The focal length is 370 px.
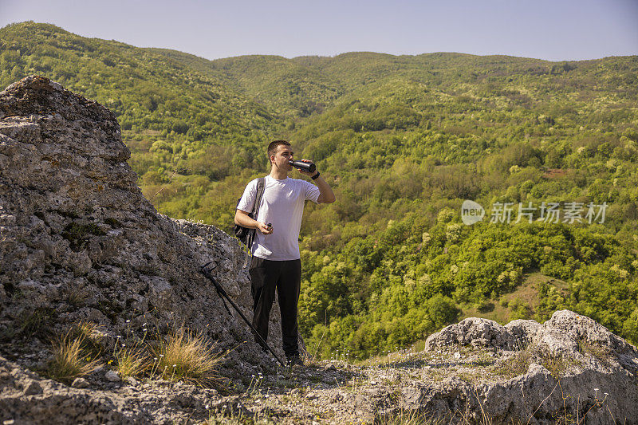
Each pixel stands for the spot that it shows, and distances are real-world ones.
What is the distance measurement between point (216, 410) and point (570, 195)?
1644 inches

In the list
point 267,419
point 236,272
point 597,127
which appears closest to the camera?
point 267,419

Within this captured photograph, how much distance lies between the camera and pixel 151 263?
345cm

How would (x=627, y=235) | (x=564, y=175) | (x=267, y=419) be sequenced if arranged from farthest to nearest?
(x=564, y=175)
(x=627, y=235)
(x=267, y=419)

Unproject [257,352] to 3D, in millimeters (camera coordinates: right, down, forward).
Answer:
(-626, 1414, 3764)

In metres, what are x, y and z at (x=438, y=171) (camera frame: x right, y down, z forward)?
(16.27, -5.55, 50.69)

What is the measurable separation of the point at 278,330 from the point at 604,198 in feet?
133

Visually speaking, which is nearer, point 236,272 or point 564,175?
point 236,272

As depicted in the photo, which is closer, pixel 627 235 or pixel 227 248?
pixel 227 248

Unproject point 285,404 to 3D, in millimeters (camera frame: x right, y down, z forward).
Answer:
(-262, 1485, 2869)

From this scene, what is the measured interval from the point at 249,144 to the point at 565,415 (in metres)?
71.3

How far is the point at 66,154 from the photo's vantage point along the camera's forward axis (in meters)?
3.13

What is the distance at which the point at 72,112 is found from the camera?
3328mm

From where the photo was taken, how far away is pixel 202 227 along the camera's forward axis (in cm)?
501

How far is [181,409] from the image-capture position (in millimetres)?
2404

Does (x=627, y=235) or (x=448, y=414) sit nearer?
(x=448, y=414)

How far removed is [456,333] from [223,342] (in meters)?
3.59

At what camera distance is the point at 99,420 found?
2012mm

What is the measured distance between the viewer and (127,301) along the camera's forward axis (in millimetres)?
3055

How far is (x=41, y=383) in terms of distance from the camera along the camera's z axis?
6.45 feet

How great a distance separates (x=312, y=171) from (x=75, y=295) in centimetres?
220

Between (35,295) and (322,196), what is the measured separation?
8.18 feet

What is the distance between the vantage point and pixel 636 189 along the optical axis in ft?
110
